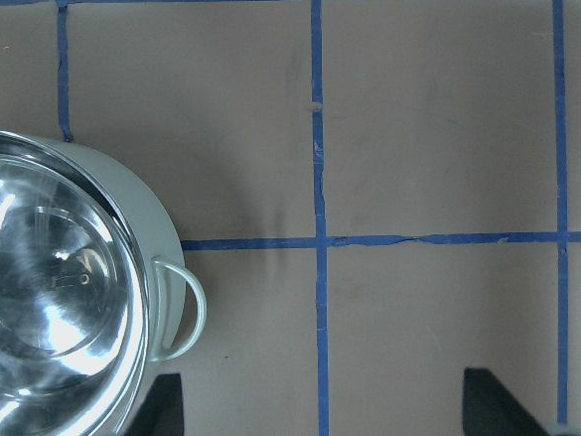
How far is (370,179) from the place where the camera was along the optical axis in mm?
448

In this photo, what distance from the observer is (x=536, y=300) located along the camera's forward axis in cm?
45.3

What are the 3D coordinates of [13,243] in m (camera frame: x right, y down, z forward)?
(-0.241, 0.022, 0.399)

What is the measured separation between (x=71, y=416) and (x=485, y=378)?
309 millimetres

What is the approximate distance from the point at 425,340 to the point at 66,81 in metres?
0.43

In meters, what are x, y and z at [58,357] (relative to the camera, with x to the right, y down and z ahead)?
(-0.201, 0.120, 0.398)

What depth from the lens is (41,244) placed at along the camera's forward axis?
0.40m

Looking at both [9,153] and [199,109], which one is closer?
[9,153]

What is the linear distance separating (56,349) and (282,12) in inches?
14.62

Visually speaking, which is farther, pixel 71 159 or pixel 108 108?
pixel 108 108

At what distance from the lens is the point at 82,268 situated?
1.330 feet

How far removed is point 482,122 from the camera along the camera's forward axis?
0.45 m

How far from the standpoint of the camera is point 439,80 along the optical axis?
44.7 cm

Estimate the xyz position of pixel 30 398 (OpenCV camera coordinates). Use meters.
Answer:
(-0.215, 0.150, 0.380)

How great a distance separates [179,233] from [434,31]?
1.031ft

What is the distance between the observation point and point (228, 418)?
1.471ft

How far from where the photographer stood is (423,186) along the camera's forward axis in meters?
0.45

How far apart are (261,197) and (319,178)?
5.9 cm

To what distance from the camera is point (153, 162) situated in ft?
1.45

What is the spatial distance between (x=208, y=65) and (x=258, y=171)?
113 millimetres

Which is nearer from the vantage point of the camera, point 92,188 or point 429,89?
point 92,188
